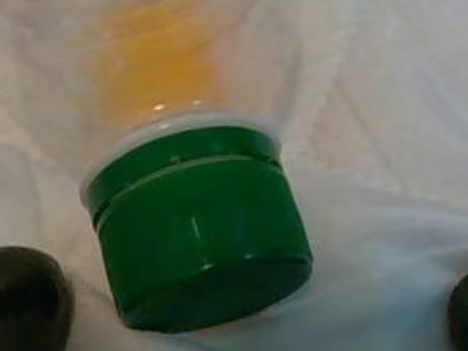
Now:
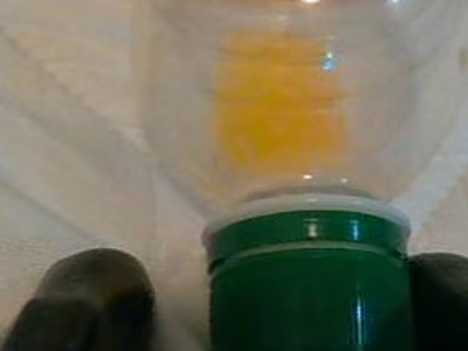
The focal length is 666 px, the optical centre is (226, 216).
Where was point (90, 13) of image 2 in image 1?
out of view
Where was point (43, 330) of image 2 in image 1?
on the gripper
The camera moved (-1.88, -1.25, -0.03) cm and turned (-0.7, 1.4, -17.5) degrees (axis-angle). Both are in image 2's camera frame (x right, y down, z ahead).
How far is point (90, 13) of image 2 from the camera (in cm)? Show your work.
Same point in image 1: out of view, so can't triangulate
Estimated depth ~ 12.5 cm
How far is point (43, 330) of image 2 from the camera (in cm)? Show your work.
Same point in image 1: it moves with the camera, so can't triangulate
Estimated depth ~ 7.9 cm
